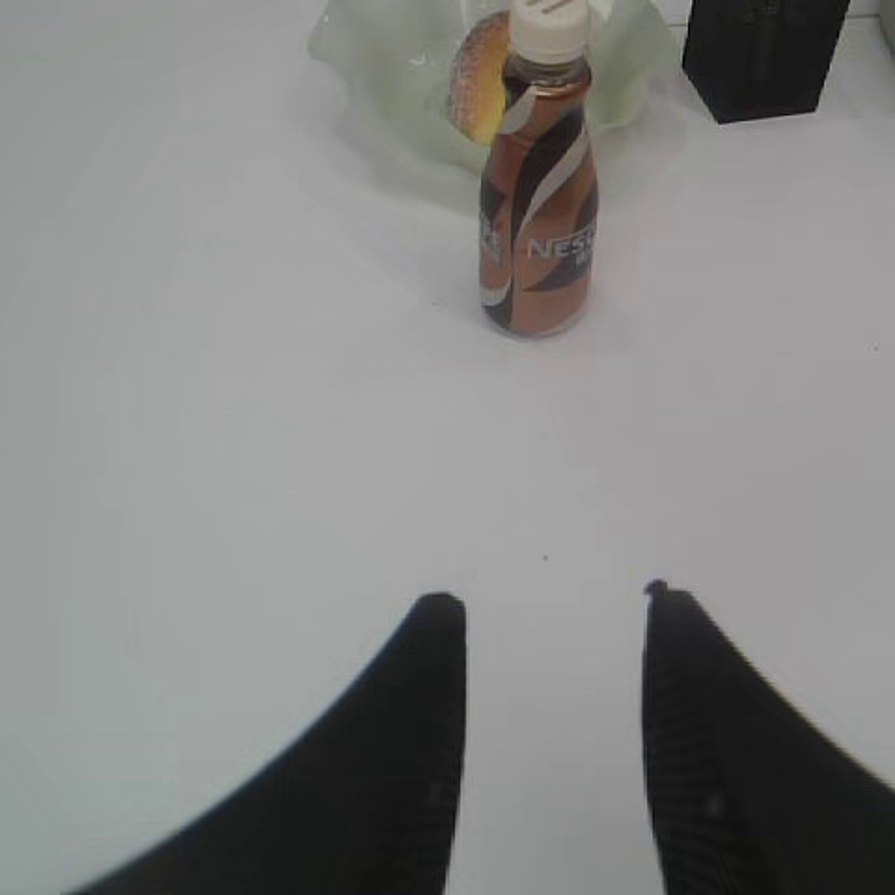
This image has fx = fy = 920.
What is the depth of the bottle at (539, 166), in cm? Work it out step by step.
Physical span: about 4.8 cm
Endpoints: (488, 165), (594, 168)
Span in pixels = sqrt((594 - 488)^2 + (168 - 165)^2) = 106 px
Distance = focal length * physical span / span in pixels = 920 * 4.8 / 106 = 41.7 cm
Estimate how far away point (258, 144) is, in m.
0.567
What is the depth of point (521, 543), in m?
0.403
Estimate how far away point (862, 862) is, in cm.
6.4
